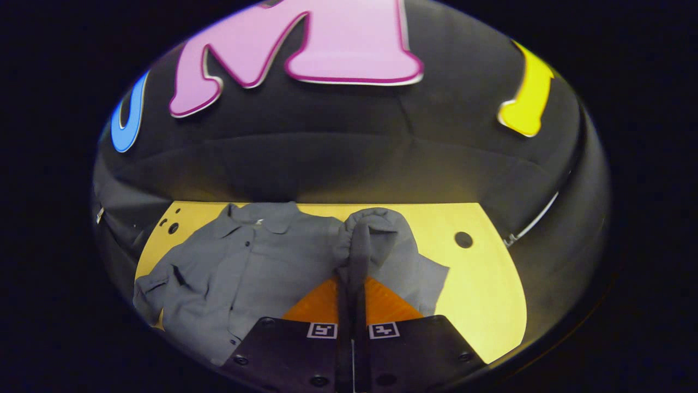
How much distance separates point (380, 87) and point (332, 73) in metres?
0.061

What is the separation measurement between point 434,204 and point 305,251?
1.169 ft

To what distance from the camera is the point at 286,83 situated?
0.505 feet

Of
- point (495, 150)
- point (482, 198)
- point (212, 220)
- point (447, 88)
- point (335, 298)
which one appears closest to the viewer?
point (335, 298)

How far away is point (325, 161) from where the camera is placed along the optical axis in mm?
292

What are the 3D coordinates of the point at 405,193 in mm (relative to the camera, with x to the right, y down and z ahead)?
(131, -20, 394)

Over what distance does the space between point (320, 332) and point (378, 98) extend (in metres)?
0.256

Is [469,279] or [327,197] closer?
[469,279]

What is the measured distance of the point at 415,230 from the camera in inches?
14.76

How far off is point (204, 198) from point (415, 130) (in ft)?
1.854

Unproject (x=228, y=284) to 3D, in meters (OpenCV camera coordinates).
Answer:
(-0.227, 0.176, 0.233)

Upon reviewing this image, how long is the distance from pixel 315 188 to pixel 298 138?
14.6 cm

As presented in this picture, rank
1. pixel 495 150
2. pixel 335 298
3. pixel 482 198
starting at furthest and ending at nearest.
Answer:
pixel 482 198
pixel 495 150
pixel 335 298

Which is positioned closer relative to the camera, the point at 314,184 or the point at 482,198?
the point at 314,184

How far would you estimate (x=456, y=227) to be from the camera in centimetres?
37.6

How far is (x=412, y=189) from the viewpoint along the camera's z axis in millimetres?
378

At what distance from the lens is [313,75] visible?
146 mm

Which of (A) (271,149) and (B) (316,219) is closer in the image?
(A) (271,149)

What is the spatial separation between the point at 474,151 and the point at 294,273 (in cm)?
42.5

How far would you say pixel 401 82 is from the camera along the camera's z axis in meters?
0.152

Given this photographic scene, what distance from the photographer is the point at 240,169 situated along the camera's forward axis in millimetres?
290

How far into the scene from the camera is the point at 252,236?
0.337m

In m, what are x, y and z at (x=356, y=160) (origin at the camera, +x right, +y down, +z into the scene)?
(0.012, -0.079, 0.292)
